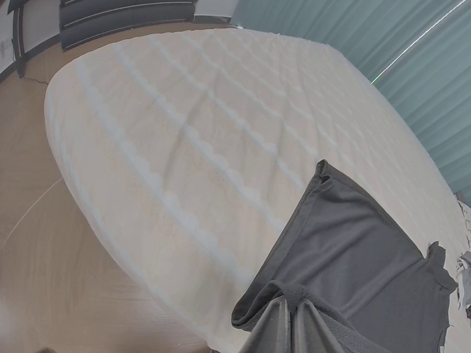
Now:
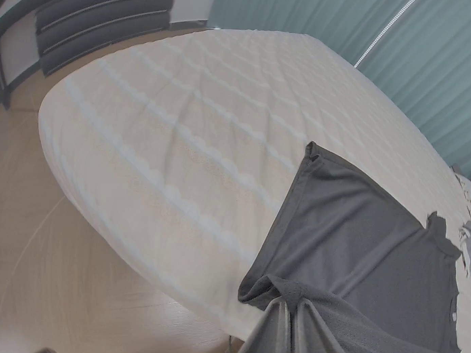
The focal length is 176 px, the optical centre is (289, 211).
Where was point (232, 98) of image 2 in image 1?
[247, 103]
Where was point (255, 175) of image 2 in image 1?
[261, 191]
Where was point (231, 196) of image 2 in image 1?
[233, 212]
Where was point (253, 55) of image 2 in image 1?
[273, 59]
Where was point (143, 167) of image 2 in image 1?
[143, 168]
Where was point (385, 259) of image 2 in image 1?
[383, 290]
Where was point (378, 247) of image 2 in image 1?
[378, 277]
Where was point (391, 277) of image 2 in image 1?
[386, 307]
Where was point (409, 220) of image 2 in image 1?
[410, 249]
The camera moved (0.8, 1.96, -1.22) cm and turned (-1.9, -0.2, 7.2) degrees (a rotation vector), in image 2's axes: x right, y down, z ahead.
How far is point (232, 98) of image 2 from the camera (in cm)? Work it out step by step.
Match in image 1: (247, 103)
Lens distortion: too large to triangulate
Estimated depth ~ 27.7 cm
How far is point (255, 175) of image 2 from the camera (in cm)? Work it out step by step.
Match in image 1: (261, 191)
Lens distortion: small
Corrected for the turn = (261, 191) rotated by (1.9, 0.2, -7.2) degrees = (259, 189)
Disparity in y = 189 - 175 = 14 px
Pixels from centre = 189 - 211 = -22 px
Depth = (focal length * move down - pixels from centre * move ahead) / disparity = (176 * 1.96 - (-22) * (-1.22)) / 14 = (344.96 - 26.84) / 14 = 318.12 / 14 = 22.7 cm
